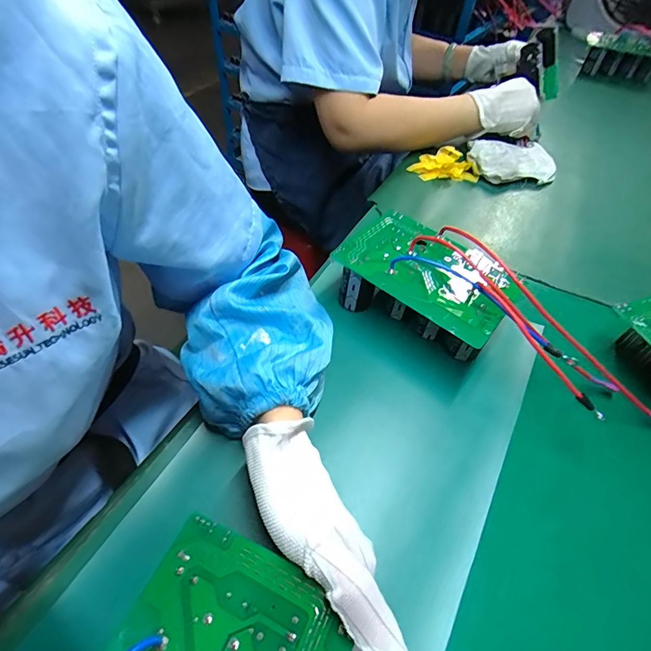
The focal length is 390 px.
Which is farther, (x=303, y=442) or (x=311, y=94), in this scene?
(x=311, y=94)

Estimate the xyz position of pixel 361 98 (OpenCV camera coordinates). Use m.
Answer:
(0.050, -0.322, 0.557)

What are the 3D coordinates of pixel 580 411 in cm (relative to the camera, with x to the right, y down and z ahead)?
(23.2, 7.8, 35.8)

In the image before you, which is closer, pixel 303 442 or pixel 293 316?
pixel 303 442

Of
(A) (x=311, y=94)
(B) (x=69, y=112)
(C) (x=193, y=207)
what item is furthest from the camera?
(A) (x=311, y=94)

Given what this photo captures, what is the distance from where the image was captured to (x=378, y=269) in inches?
14.34

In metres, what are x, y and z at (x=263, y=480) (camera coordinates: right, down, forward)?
(-0.035, 0.086, 0.220)

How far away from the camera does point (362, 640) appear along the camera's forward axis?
172 mm

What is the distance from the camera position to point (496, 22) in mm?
1067

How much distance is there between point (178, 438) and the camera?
12.24 inches

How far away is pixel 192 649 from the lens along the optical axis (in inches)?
7.36

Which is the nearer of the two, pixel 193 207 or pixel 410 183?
pixel 193 207

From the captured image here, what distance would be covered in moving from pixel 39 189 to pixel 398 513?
29.7 cm

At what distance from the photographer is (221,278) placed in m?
0.32

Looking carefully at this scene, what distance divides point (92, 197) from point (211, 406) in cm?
15.9

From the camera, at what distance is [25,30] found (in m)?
0.15

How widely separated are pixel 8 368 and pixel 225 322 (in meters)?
0.14

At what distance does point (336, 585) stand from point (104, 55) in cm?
25.5

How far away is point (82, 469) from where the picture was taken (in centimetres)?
33.3

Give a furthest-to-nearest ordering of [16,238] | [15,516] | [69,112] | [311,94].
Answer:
[311,94] > [15,516] > [16,238] > [69,112]

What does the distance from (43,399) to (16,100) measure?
145mm

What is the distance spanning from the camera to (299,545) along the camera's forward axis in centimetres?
19.2

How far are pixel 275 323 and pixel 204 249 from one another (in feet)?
0.25
